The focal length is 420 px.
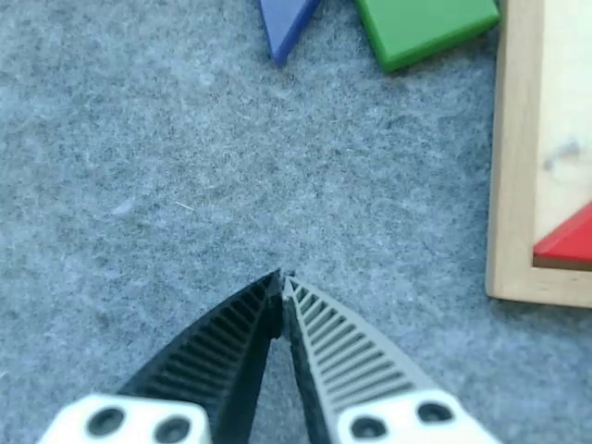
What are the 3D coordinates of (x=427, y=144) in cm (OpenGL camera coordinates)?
(4.1, 2.4, -12.9)

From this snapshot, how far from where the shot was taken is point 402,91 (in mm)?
131

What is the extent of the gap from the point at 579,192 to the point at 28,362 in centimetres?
18.2

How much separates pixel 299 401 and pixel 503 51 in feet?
0.391

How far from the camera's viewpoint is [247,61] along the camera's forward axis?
138 millimetres

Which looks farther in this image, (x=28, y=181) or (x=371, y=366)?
(x=28, y=181)

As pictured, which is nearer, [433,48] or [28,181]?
[433,48]

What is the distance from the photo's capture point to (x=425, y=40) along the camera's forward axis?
12.2 cm

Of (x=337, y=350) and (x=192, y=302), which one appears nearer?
(x=337, y=350)

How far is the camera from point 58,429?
69 millimetres

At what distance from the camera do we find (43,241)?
143 millimetres

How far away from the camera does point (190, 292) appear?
0.446 feet

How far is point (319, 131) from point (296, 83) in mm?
18

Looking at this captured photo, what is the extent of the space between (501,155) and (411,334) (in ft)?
0.189

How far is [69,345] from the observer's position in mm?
140

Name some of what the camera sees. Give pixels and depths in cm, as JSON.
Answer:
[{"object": "dark blue triangle", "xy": [287, 18], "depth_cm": 13.0}, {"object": "grey carpet", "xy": [139, 139], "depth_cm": 14.1}]

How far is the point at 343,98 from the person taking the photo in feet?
0.438

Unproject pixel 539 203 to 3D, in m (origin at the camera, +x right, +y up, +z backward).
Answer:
(0.070, 0.006, -0.120)
